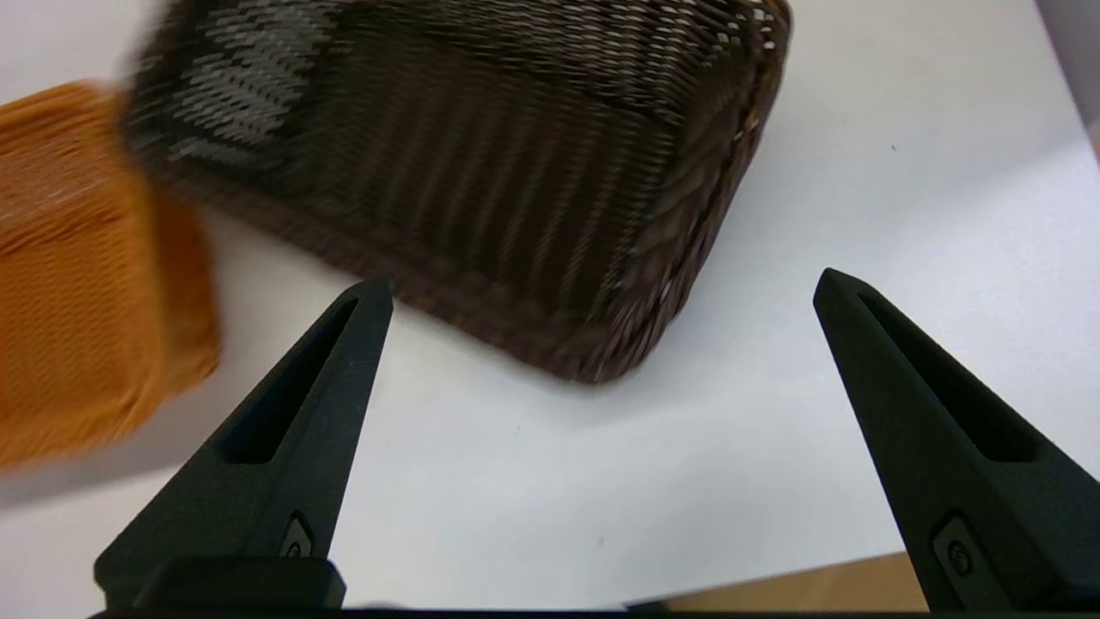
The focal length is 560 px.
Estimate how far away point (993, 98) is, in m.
0.316
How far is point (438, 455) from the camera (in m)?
0.342
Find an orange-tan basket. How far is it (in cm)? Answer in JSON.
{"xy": [78, 275], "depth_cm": 39.3}
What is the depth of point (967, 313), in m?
0.303
